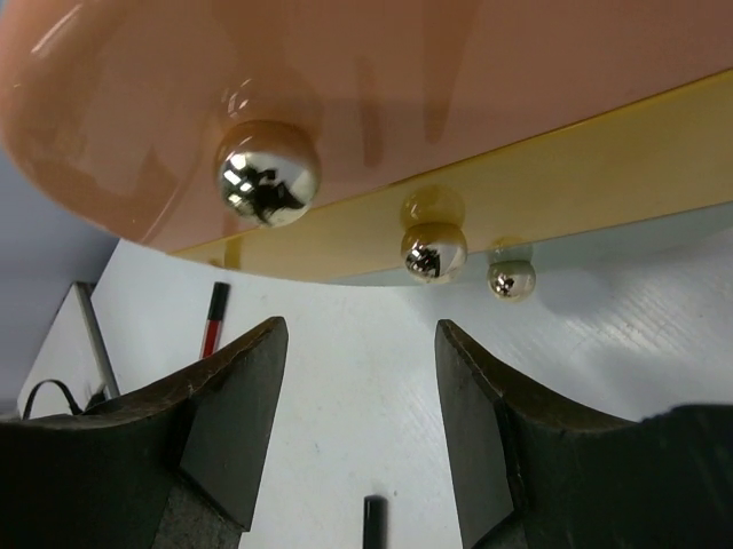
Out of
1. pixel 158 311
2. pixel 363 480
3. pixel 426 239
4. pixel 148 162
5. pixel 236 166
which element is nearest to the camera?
pixel 236 166

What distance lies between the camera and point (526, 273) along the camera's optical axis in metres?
0.208

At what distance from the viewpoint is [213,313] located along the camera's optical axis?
1.449ft

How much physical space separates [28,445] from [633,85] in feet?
0.378

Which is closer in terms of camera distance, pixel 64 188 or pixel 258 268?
pixel 64 188

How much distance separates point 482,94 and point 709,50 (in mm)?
42

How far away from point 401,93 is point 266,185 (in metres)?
0.034

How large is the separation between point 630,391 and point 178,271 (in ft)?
1.521

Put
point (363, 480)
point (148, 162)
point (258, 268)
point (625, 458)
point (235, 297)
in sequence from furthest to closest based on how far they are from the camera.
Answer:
point (235, 297) → point (363, 480) → point (258, 268) → point (148, 162) → point (625, 458)

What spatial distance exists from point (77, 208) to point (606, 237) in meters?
0.185

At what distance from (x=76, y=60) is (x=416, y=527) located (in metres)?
0.304

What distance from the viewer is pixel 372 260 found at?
189mm

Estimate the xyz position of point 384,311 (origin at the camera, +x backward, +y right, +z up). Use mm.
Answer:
(-329, 5, -30)

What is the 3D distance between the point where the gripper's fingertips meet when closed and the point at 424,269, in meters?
0.030

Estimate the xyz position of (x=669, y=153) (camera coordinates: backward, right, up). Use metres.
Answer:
(-0.116, 0.076, 0.031)

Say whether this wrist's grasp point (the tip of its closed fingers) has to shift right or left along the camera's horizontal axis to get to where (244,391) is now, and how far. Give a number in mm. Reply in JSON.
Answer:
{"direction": "left", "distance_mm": 25}

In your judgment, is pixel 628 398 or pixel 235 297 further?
pixel 235 297

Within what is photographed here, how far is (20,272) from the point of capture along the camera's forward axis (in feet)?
2.072

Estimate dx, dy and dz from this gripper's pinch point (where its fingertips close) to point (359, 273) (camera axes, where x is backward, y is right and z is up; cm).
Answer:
(-6.0, -0.2, 1.8)

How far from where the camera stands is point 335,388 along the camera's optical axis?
0.348 meters

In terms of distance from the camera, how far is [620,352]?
23.3 centimetres

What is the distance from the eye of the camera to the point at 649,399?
0.729ft

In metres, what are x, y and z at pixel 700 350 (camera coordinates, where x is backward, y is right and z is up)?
(-0.213, 0.155, -0.038)

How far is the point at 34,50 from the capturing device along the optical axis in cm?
8.2

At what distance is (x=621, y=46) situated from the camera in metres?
0.084

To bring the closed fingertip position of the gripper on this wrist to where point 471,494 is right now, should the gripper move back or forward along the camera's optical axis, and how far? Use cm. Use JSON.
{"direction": "back", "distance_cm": 5.5}

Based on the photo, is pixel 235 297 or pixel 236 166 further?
pixel 235 297
